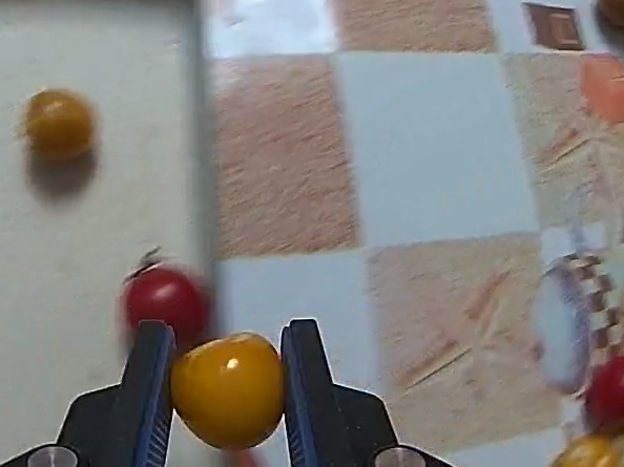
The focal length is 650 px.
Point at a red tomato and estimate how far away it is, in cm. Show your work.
Pixel: (161, 292)
Edges: (125, 287), (208, 318)
Size in pixels = √((208 - 125)² + (318 - 287)²) = 89 px
Physical size ≈ 2.3 cm
Depth = focal length · physical size / size in pixels = 650 · 2.3 / 89 = 16.8 cm
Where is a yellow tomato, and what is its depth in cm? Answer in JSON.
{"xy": [225, 386], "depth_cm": 10.4}
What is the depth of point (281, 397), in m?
0.105
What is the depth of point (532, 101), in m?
0.212
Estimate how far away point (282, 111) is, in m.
0.203
